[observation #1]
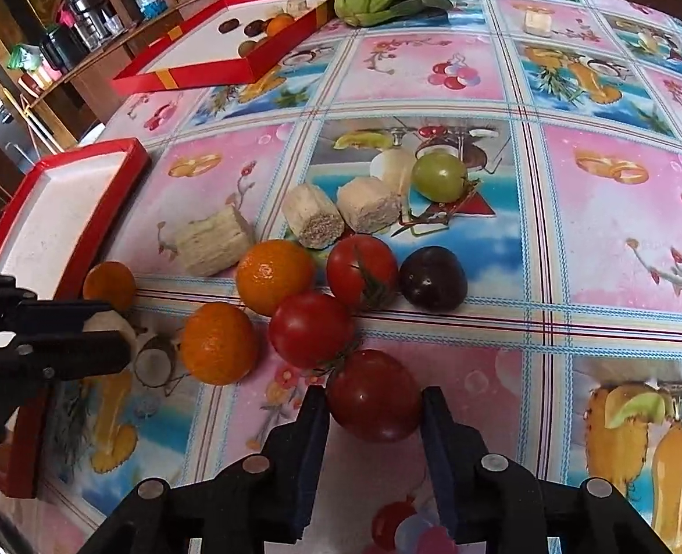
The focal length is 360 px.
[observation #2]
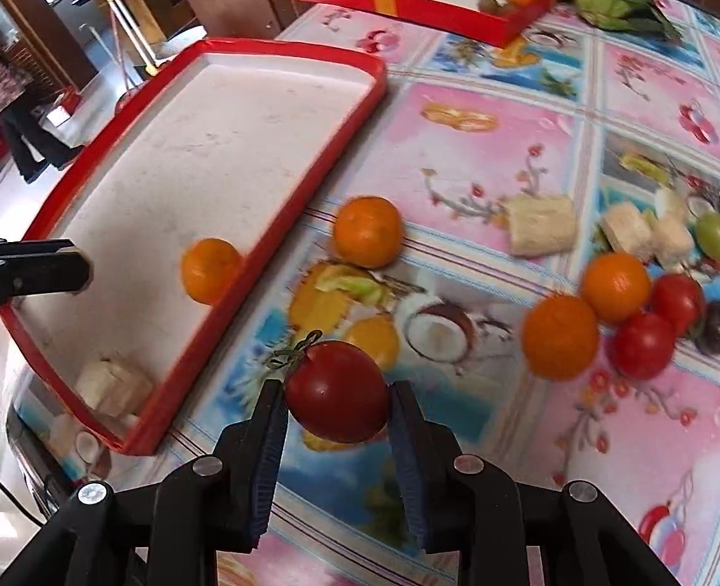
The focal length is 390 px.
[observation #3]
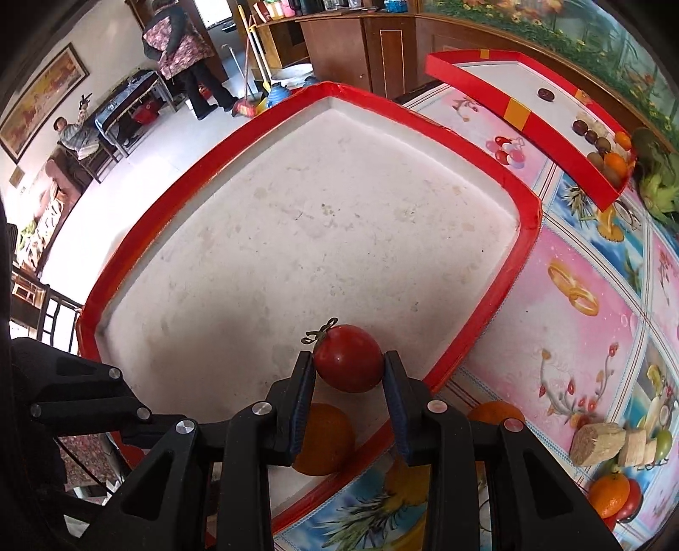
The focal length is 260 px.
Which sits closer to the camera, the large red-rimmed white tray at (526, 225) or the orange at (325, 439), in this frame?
orange
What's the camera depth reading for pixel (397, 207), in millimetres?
158
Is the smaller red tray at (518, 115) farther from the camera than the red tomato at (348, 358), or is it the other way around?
smaller red tray
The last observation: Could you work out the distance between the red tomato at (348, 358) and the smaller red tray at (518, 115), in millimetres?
269
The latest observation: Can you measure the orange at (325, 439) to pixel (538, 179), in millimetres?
247
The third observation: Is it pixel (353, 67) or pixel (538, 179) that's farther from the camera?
pixel (353, 67)
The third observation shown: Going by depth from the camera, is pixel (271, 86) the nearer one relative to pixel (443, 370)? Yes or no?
No.
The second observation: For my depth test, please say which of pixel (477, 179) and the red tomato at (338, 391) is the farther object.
pixel (477, 179)
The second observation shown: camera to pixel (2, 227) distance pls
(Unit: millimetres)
1767
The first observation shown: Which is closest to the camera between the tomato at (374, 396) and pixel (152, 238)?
tomato at (374, 396)
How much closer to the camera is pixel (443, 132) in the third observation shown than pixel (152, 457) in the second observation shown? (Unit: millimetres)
29
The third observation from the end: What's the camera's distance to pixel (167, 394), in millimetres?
162
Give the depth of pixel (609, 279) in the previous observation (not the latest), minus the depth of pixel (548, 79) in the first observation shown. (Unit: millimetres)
-70
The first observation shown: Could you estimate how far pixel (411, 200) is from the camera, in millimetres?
183
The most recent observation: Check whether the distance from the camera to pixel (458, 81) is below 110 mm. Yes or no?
No.
